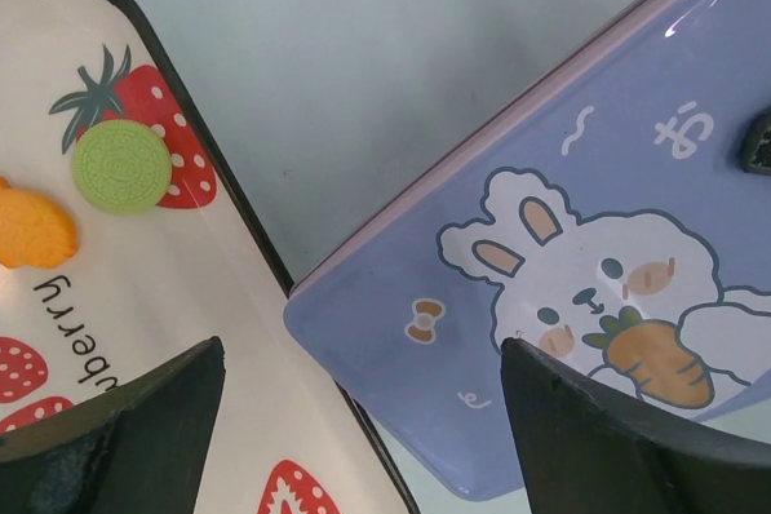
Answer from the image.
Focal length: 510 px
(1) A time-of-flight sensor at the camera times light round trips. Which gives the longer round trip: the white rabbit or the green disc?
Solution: the green disc
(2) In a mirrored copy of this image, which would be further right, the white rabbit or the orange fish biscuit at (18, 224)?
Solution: the orange fish biscuit
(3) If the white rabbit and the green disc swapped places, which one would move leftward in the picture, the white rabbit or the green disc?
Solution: the white rabbit
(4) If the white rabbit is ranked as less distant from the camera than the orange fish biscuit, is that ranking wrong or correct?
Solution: correct
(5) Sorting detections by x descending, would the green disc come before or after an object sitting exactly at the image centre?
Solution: after
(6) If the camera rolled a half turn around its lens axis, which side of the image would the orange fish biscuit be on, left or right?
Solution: right
